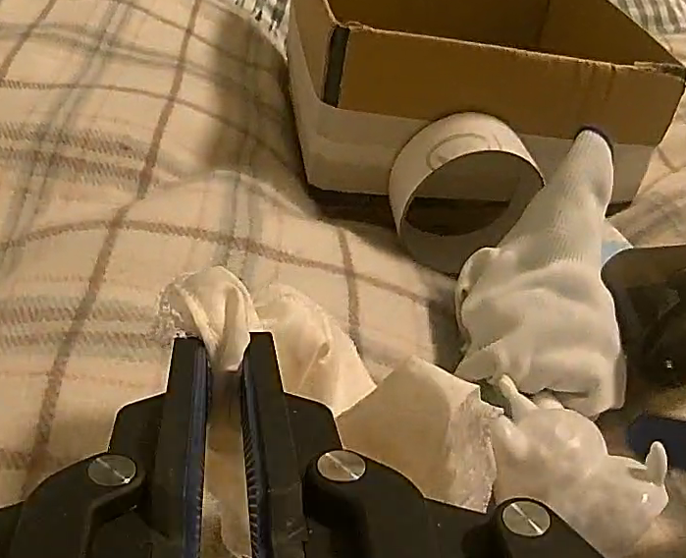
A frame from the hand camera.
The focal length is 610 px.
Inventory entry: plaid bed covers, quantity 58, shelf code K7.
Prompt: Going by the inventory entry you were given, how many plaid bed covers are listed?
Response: 58 bed covers

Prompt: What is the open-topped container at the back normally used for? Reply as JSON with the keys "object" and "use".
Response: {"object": "box", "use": "storing or carrying things"}

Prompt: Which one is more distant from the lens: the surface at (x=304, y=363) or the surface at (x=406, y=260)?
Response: the surface at (x=406, y=260)

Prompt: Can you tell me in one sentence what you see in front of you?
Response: My black gripper jaws are closed around a pale, crumpled piece of soft material above plaid bedding, with an open box, a white ring, a white knitted item and a shiny white object nearby.

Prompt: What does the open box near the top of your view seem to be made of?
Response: It seems to be made of cardboard.

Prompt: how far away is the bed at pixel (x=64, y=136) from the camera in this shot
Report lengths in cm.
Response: 24.9 centimeters

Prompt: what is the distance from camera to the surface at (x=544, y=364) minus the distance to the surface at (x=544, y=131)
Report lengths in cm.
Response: -9.1 centimeters

